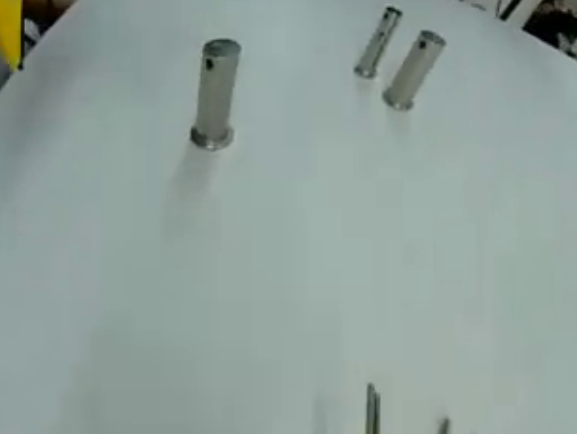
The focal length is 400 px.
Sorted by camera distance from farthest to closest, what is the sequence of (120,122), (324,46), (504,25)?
(504,25) → (324,46) → (120,122)

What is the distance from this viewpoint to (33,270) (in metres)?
0.179

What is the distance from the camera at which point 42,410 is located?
14.3 centimetres

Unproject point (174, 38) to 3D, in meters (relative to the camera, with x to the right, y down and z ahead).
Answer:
(-0.098, -0.151, 0.304)

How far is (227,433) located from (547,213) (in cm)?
28.2

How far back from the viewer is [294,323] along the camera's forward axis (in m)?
0.187

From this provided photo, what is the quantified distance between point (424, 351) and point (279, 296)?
0.265 feet

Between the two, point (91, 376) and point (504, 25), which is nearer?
point (91, 376)

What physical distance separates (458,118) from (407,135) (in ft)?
0.222

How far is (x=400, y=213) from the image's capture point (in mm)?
238

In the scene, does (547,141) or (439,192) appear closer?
(439,192)

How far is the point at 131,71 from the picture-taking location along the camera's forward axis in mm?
273

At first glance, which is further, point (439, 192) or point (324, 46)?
point (324, 46)

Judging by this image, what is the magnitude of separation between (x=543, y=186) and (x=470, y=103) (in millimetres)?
101

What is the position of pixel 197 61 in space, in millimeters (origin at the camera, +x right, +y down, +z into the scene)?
(-73, -121, 289)

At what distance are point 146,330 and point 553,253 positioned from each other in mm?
276

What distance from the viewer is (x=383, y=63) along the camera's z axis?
0.333 m

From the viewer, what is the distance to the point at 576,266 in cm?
24.9

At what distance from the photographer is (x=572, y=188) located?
30.4cm

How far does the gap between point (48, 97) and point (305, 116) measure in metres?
0.192

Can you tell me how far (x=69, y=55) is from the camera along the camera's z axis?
0.279 m

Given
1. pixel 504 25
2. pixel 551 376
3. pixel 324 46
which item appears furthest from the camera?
pixel 504 25

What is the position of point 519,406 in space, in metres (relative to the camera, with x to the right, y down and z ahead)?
(0.129, 0.103, 0.179)
